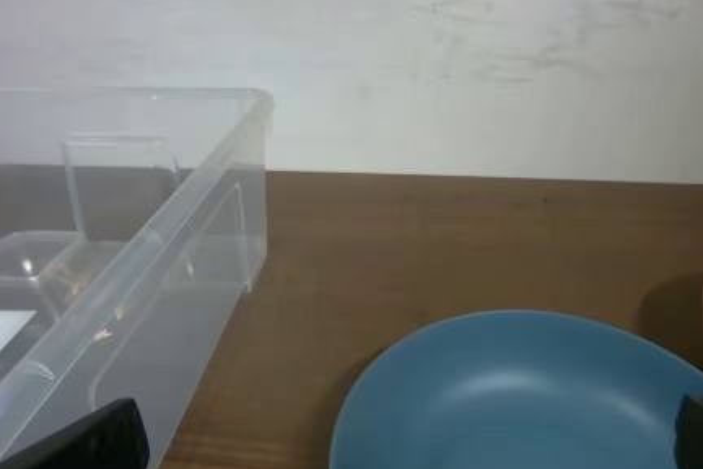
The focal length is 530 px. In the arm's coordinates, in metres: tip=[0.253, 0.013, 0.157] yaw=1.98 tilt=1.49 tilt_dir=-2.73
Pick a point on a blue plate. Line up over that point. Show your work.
Blue plate: at (506, 424)
Where the gripper would land: below the image
Error right in the image: about 0.063 m
Error up in the image: about 0.147 m
Image right, in the arm's axes = (cos(yaw), sin(yaw)) = (cos(1.98), sin(1.98)) = (-0.398, 0.917)
Image up, in the arm's axes = (-sin(yaw), cos(yaw)) = (-0.917, -0.398)
Move = error right * image right + error up * image up = 0.063 * (-0.398, 0.917) + 0.147 * (-0.917, -0.398) = (-0.160, -0.001) m
Goal = tip + move = (0.253, 0.013) + (-0.160, -0.001) = (0.093, 0.012) m
Length of the move = sqrt((-0.160)^2 + (-0.001)^2) = 0.160 m
Lined up before the move (within 0.02 m)? 0.160 >= 0.02, so no
